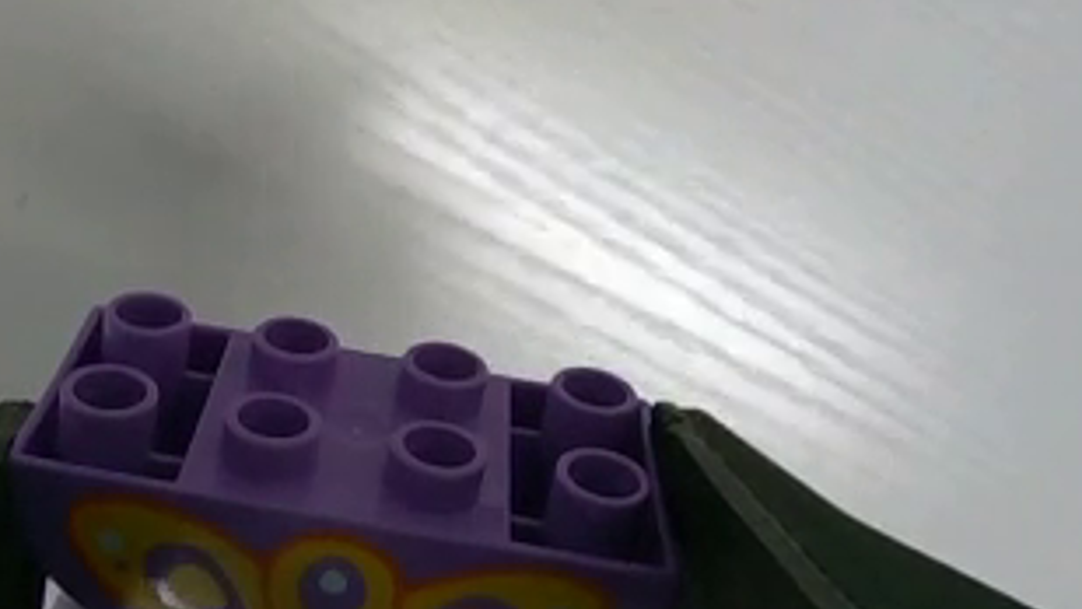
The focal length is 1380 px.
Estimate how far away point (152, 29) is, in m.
0.269
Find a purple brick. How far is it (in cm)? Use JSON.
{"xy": [274, 495], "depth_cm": 12.4}
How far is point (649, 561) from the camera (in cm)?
12.6
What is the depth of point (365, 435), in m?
0.134
